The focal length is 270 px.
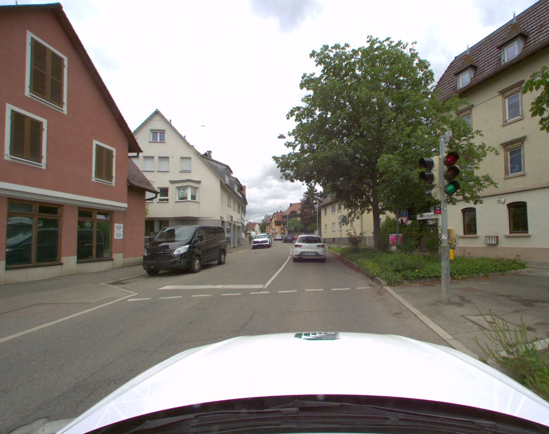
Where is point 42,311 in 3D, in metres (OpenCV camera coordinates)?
(-4.47, 1.84, 5.99)

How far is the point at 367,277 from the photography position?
8.39 m

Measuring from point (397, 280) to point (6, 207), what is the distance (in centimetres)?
1196

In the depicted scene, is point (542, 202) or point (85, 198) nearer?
point (85, 198)

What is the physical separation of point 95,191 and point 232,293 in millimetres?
9004

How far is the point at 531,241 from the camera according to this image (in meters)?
13.5

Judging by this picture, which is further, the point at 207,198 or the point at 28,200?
the point at 207,198

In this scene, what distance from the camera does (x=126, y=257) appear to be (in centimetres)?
1441

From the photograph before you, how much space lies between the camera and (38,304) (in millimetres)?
6622

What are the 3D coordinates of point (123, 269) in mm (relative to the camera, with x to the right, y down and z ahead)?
(-6531, 2336, 13116)

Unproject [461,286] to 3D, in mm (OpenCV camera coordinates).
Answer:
(4925, 1794, 6486)

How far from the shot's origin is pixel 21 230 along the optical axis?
10429mm

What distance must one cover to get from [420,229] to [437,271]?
53.5ft

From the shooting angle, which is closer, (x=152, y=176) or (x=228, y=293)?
(x=228, y=293)

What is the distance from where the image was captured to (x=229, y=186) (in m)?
32.0

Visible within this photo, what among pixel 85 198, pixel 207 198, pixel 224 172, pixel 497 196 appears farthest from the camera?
pixel 224 172

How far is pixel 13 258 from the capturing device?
10.3 m

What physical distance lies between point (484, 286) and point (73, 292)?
10.8 m

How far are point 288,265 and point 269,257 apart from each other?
14.9 feet

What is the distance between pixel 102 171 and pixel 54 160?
2002 millimetres

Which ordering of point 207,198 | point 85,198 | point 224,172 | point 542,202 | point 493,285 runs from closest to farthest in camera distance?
point 493,285, point 85,198, point 542,202, point 207,198, point 224,172

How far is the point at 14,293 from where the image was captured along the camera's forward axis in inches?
323

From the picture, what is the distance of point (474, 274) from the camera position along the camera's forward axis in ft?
26.4
